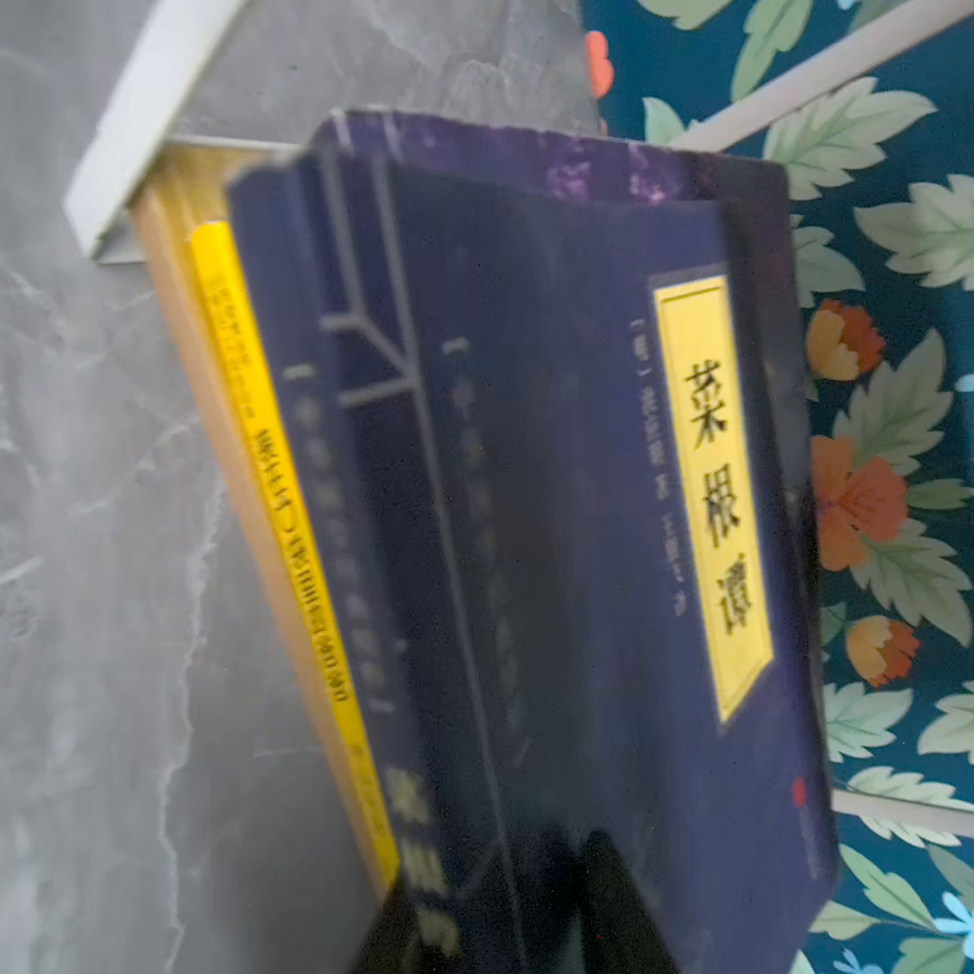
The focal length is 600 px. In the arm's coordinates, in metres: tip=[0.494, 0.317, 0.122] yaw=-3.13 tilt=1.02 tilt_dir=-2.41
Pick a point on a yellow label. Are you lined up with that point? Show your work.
Yellow label: at (714, 493)
Where the gripper would land if it went straight down: (205, 764)
Offset right in the picture ≈ 0.056 m
Offset up in the picture ≈ 0.060 m
Picture right, in the arm's axes = (cos(yaw), sin(yaw)) = (cos(-3.13), sin(-3.13)) = (-1.000, -0.012)
Picture up, in the arm's axes = (-sin(yaw), cos(yaw)) = (0.012, -1.000)
Move = offset right × picture right + offset up × picture up = 0.056 × (-1.000, -0.012) + 0.060 × (0.012, -1.000) = (-0.055, -0.061) m
Goal = tip + move = (0.494, 0.317) + (-0.055, -0.061) = (0.439, 0.256) m
Distance to move = √((-0.055)² + (-0.061)²) = 0.082 m
Lined up (within 0.02 m)? 0.082 ≥ 0.02, so no
